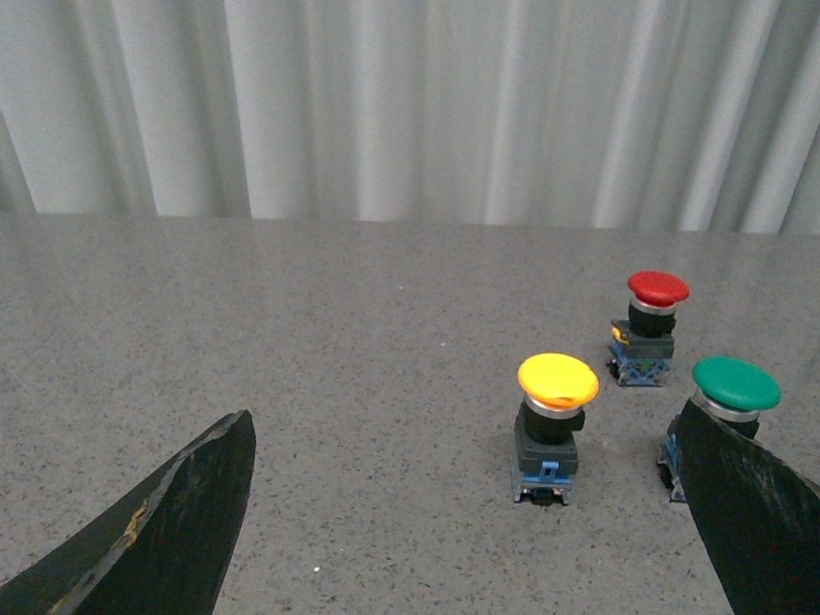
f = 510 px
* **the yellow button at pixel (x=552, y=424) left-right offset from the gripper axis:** Right by 6.1 cm
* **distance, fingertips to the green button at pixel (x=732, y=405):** 19.8 cm
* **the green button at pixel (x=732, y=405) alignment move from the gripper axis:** Right by 14.2 cm and down by 8.6 cm
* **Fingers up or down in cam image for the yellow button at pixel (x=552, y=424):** Down
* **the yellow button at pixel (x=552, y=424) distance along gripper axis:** 11.1 cm
